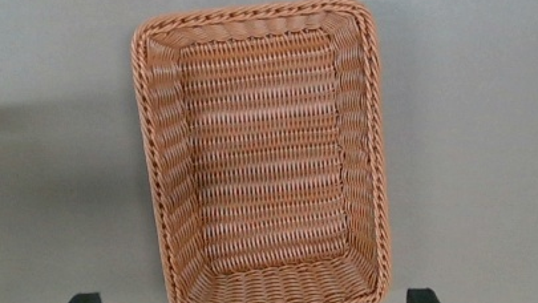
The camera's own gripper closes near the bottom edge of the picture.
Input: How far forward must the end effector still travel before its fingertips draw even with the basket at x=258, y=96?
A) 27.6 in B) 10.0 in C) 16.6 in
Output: C)
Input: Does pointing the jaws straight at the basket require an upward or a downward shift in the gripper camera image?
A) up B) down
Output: A)
